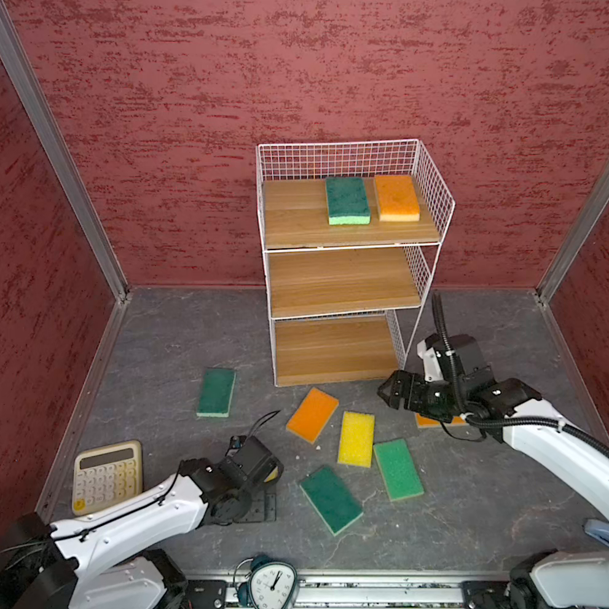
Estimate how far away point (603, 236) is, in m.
1.03
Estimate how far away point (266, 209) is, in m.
0.79
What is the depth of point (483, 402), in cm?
61.0
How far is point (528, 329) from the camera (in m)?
1.15
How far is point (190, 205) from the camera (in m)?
1.06
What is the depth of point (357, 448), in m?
0.93
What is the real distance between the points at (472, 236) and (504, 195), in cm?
12.7
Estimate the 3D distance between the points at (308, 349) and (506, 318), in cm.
53.1
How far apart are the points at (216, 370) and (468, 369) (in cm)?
62.7
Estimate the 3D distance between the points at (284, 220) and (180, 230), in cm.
46.4
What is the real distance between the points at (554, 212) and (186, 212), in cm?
89.2
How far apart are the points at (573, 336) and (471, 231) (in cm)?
39.7
